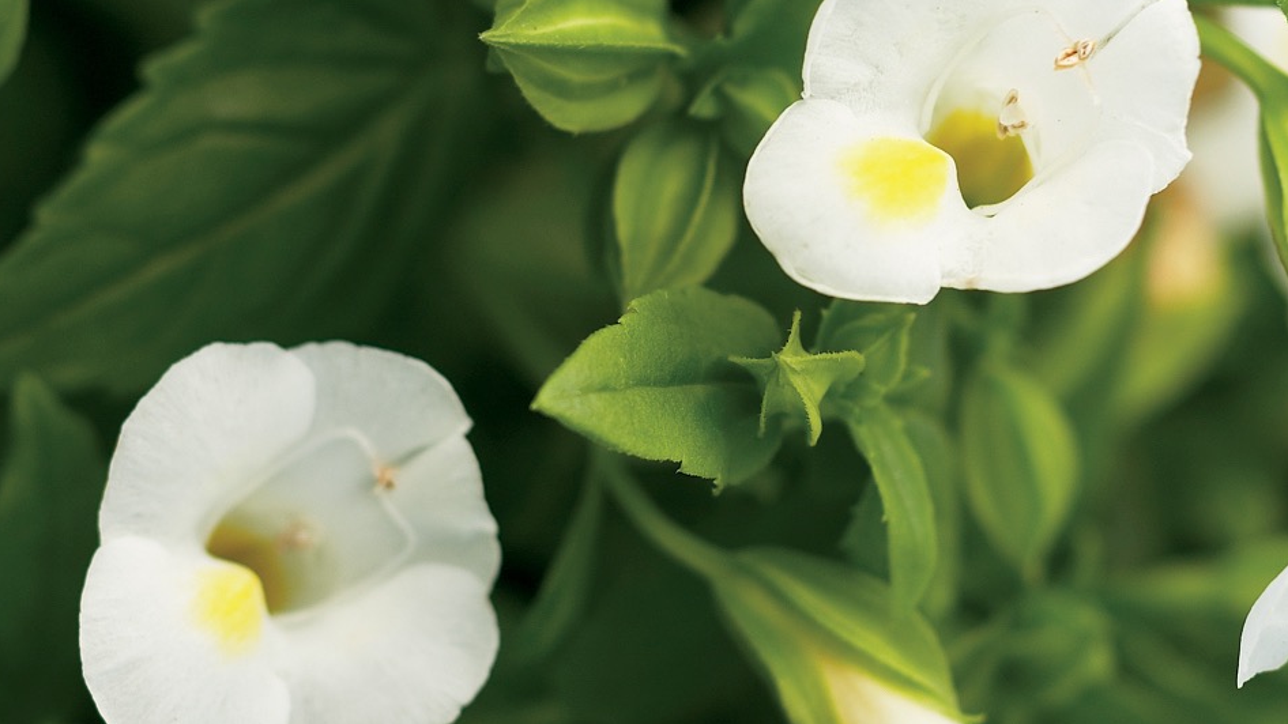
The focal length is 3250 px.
Q: Grasp planning: width of the serrated leaf near 671,384?
A: 0.9 cm
